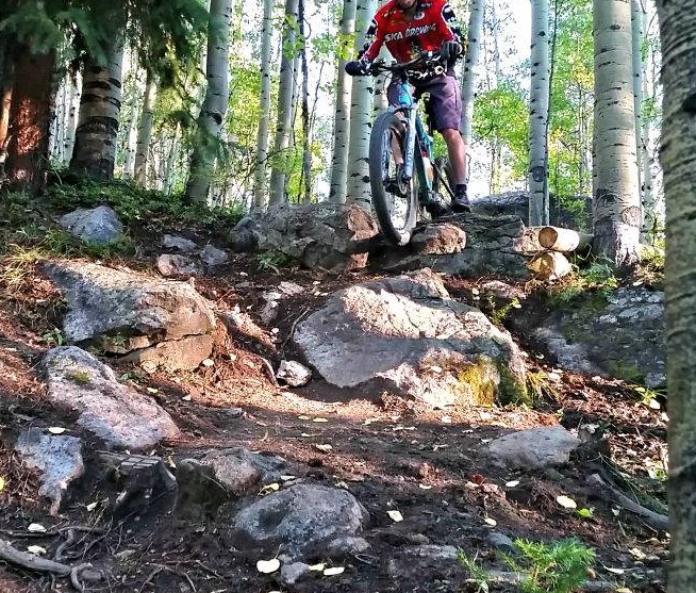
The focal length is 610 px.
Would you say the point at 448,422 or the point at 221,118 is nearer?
the point at 448,422

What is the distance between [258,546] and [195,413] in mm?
1591

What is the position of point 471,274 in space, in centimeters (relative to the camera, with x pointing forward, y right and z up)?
(614, 123, 22)

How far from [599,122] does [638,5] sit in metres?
11.3

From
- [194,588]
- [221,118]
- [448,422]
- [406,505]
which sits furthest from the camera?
[221,118]

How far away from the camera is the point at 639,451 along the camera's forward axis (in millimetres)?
3828

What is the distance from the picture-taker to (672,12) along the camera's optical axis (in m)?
1.21

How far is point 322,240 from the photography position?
6.40 metres

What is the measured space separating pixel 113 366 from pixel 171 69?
13.5ft

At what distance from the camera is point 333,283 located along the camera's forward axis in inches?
236

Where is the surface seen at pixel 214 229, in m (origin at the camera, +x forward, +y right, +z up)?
(6.96, -1.53, 0.77)

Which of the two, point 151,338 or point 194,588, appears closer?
point 194,588

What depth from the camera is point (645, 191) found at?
1482cm

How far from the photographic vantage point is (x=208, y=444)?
3195 millimetres

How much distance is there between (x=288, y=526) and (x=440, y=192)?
4624 mm

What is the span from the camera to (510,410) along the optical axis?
4374 mm

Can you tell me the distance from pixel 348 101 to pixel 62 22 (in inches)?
249

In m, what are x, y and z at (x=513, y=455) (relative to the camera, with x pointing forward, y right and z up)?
(3.21, 0.86, -0.82)

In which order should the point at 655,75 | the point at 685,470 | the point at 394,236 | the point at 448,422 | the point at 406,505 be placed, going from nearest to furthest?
1. the point at 685,470
2. the point at 406,505
3. the point at 448,422
4. the point at 394,236
5. the point at 655,75

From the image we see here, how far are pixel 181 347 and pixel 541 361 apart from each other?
290cm

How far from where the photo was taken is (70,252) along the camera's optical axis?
536cm

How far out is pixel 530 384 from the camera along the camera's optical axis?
4.68 meters

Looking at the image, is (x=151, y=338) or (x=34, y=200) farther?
(x=34, y=200)
